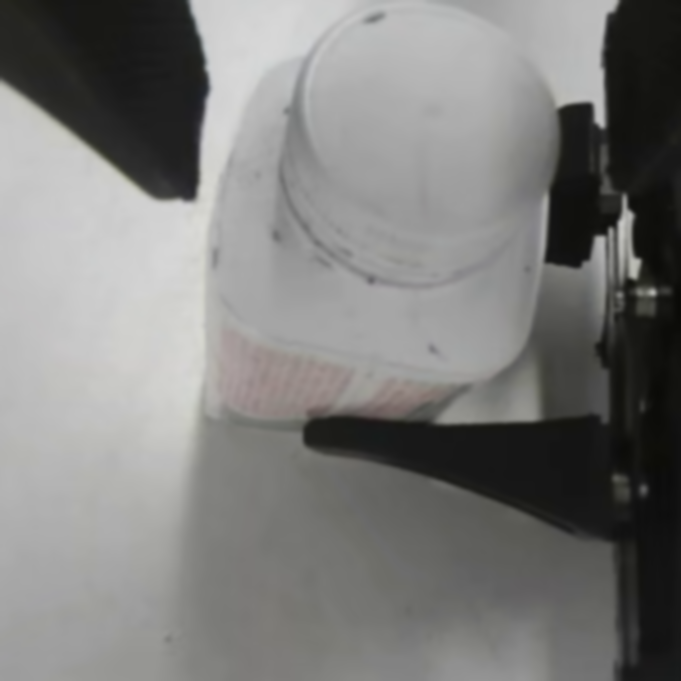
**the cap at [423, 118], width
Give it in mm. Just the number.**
35

